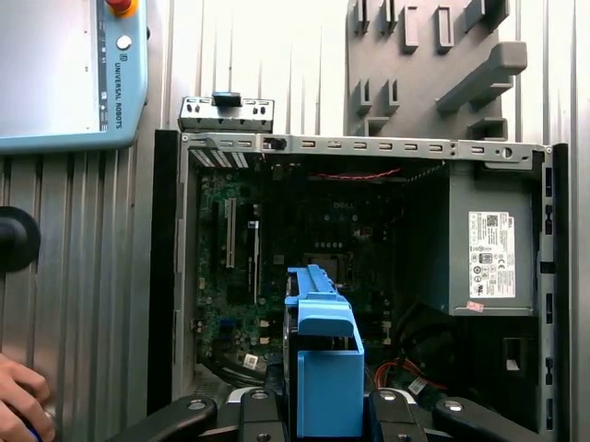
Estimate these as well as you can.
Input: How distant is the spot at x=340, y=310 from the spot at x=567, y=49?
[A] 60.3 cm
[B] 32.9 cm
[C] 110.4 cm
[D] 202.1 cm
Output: A
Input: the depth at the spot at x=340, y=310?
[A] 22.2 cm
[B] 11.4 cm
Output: B
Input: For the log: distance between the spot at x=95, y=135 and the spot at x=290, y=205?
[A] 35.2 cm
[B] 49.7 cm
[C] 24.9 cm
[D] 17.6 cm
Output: C
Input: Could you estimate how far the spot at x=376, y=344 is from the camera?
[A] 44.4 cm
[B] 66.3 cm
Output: A
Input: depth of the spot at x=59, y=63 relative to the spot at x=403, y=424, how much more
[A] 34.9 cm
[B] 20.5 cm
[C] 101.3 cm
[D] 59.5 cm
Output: A
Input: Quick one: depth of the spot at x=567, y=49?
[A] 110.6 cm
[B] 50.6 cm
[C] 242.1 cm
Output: B
